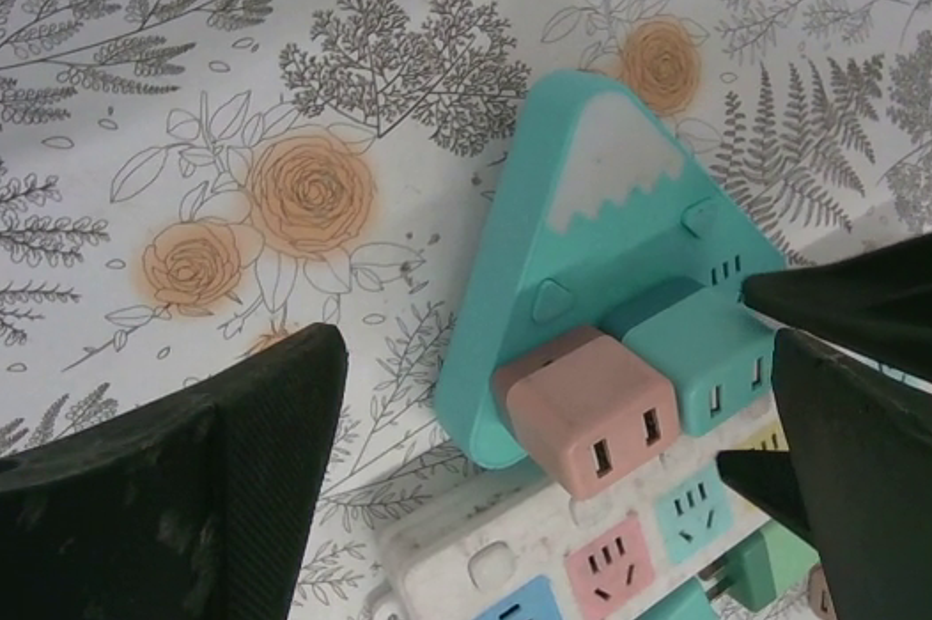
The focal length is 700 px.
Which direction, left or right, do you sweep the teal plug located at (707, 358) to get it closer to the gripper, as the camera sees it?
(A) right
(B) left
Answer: (B) left
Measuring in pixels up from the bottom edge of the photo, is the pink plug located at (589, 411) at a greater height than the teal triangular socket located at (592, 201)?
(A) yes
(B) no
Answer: (B) no
